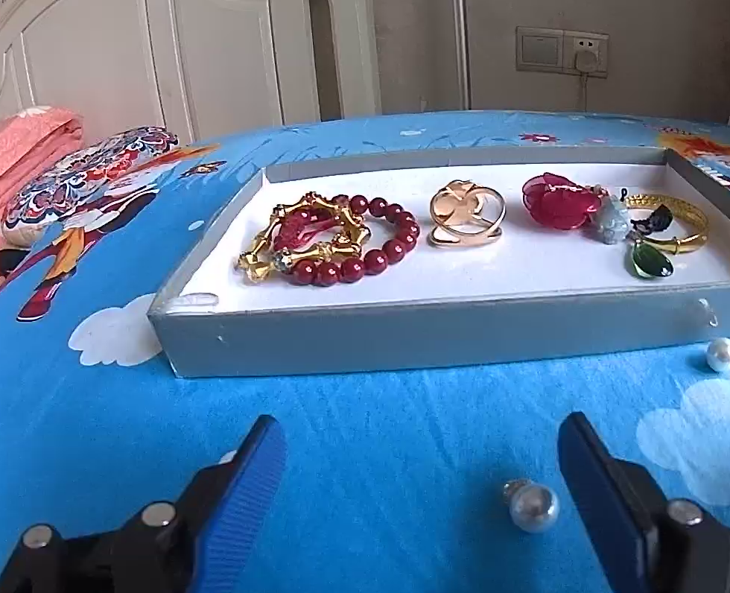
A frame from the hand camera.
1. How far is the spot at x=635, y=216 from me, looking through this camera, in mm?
about 243 mm
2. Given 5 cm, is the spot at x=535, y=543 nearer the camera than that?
no
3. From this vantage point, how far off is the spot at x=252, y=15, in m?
about 0.77 m
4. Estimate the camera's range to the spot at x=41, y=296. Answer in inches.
about 11 in
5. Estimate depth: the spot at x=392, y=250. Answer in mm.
about 224 mm
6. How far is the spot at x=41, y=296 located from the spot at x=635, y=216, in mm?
about 401 mm
